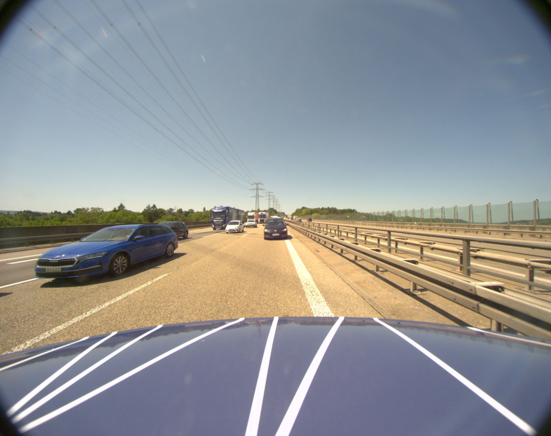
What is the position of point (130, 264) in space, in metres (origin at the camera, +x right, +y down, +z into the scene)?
(-4.55, 1.37, 6.01)

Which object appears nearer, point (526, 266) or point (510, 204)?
point (526, 266)

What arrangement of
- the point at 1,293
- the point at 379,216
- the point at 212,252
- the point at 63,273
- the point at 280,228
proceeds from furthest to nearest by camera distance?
the point at 379,216, the point at 280,228, the point at 212,252, the point at 1,293, the point at 63,273

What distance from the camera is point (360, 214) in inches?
2191

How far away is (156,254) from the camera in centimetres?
731

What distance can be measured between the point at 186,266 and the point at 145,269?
1.39 metres

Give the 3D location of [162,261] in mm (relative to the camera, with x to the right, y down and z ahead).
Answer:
(-4773, 1744, 8104)

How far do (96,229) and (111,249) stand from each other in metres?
17.1

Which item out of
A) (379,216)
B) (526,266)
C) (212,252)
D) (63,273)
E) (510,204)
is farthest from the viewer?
(379,216)

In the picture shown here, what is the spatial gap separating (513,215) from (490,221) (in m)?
2.14

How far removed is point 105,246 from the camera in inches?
228

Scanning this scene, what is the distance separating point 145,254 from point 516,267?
388 inches

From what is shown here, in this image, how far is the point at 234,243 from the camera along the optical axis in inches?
544

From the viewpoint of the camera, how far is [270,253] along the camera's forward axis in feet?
30.2

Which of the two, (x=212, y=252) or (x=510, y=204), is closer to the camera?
(x=212, y=252)

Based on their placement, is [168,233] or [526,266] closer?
[526,266]

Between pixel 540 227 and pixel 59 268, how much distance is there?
105ft

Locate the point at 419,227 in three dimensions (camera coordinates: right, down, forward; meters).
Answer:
(22.78, 1.12, 30.95)

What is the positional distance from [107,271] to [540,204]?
31614 millimetres

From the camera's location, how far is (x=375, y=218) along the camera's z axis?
4779 cm

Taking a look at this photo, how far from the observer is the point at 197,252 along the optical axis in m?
10.2

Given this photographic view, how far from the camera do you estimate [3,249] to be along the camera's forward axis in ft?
38.7

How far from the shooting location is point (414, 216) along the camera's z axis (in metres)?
33.8
